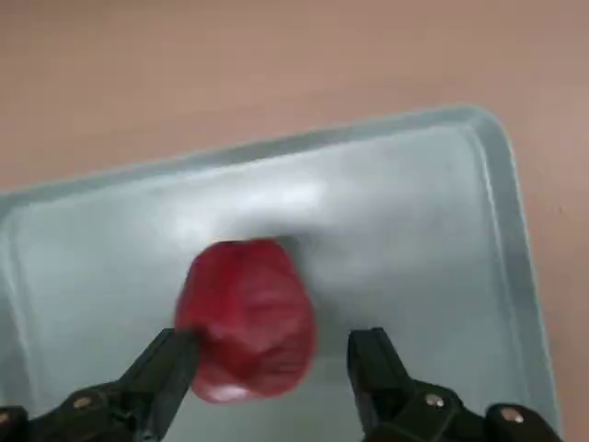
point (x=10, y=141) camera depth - 23.6 centimeters
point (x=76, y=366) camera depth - 23.8 centimeters
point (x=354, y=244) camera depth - 23.9 centimeters
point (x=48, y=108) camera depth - 23.6 centimeters
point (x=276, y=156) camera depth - 23.8 centimeters
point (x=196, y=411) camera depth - 23.9 centimeters
